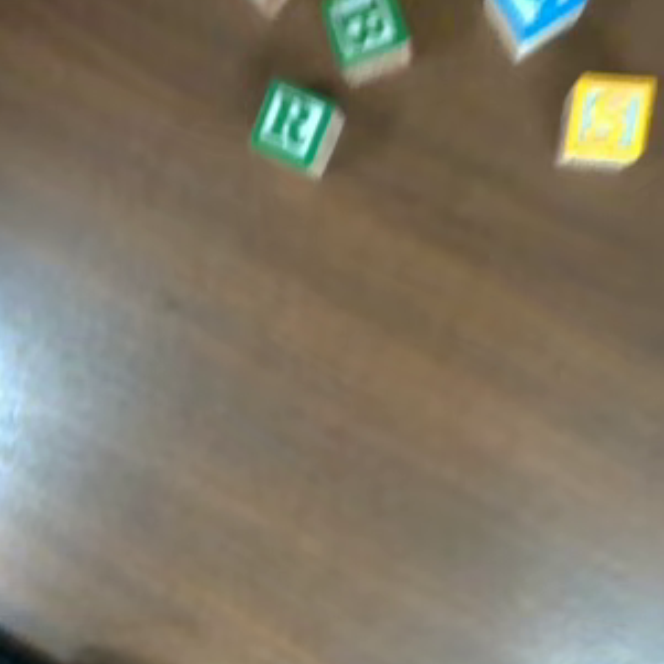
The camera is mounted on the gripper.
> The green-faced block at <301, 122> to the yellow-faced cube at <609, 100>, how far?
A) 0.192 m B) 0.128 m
B)
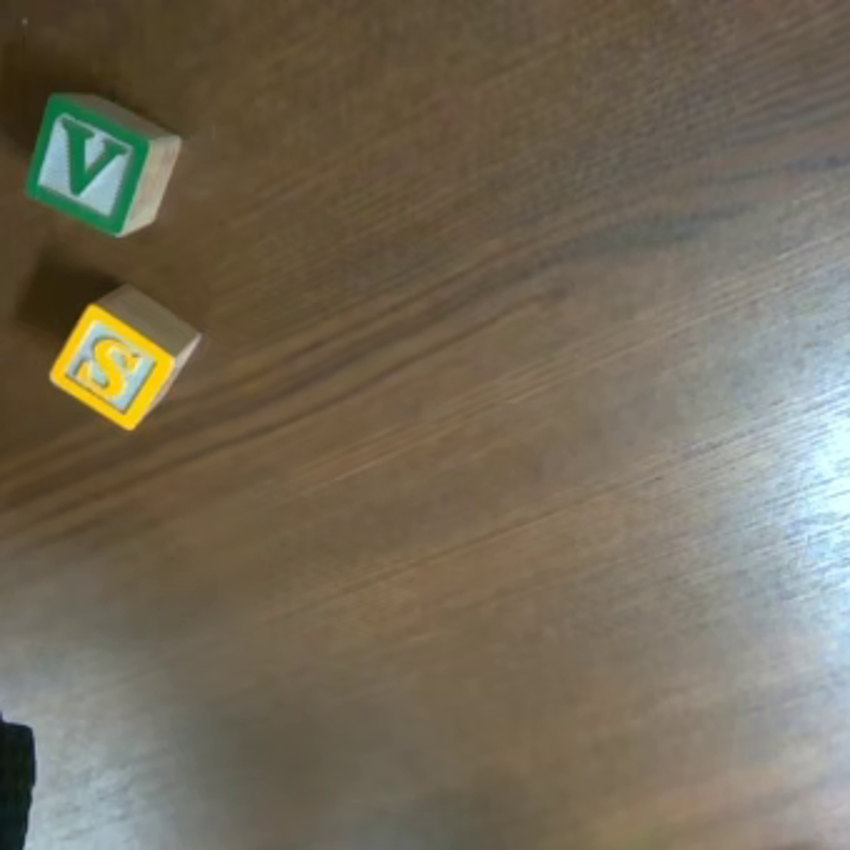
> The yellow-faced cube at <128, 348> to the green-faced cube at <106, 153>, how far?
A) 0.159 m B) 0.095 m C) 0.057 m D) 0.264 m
C)
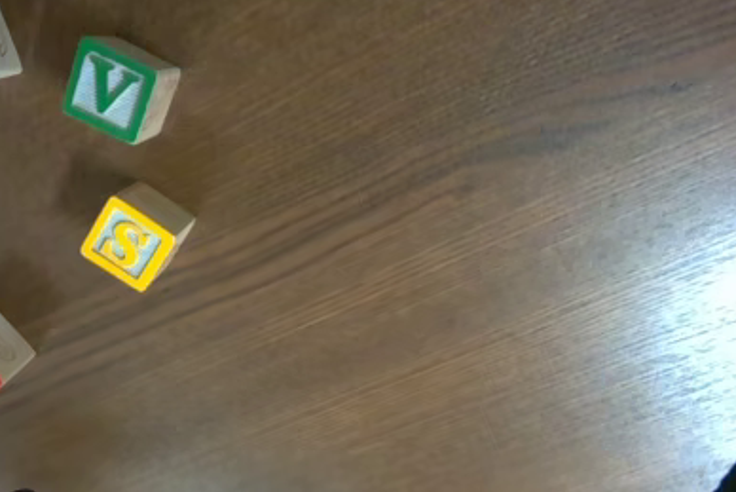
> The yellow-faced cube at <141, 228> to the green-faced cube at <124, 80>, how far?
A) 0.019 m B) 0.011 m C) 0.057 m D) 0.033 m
C)
